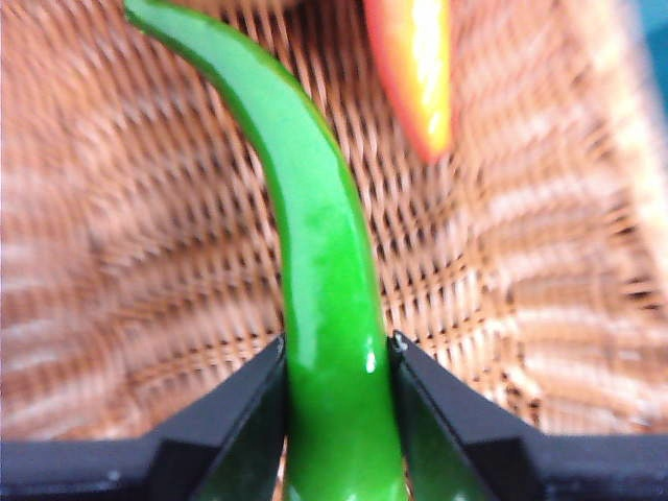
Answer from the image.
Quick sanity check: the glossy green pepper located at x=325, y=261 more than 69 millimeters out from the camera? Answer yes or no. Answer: yes
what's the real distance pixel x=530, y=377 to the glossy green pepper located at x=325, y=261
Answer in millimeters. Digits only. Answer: 111
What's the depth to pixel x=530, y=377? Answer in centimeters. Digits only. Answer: 17.4
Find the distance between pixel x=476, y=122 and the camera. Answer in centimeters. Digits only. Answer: 16.6
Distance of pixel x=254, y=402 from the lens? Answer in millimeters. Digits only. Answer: 83
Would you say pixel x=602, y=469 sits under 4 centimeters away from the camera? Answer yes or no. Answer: no
